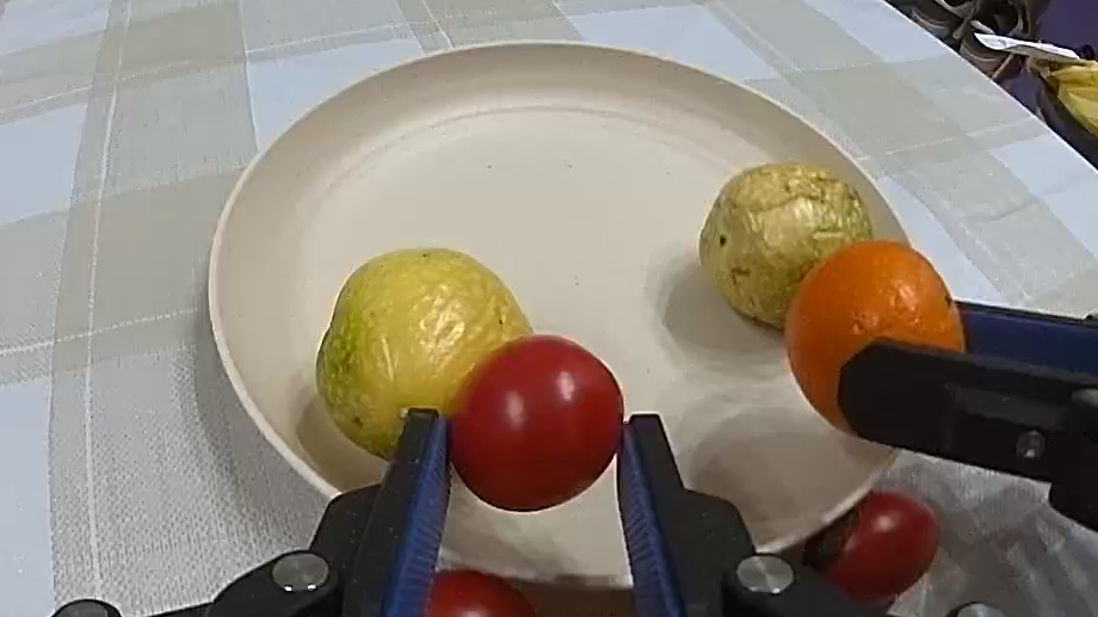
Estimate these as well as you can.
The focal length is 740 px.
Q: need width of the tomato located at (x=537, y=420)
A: Approximately 1.2 in.
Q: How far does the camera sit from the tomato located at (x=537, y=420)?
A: 4.4 in or so.
